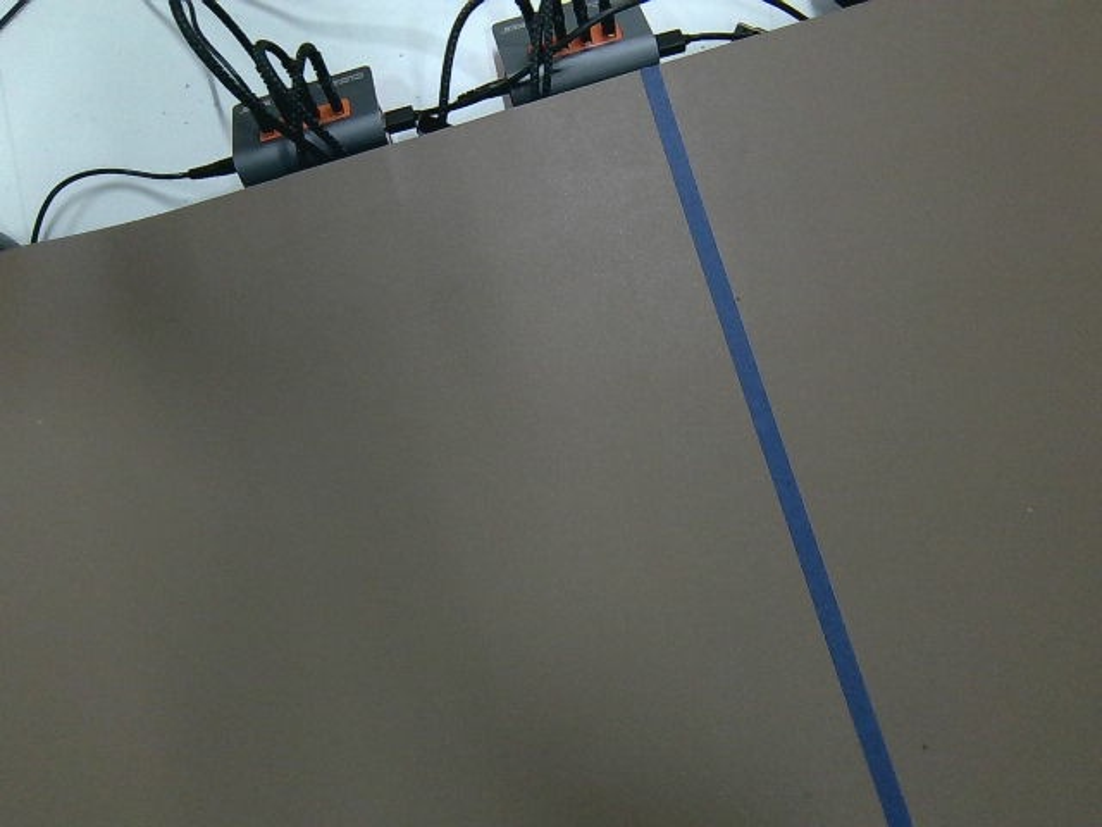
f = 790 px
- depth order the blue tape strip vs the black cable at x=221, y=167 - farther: the black cable
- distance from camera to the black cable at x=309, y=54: 0.454 m
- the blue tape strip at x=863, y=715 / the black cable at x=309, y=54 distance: 0.448 m
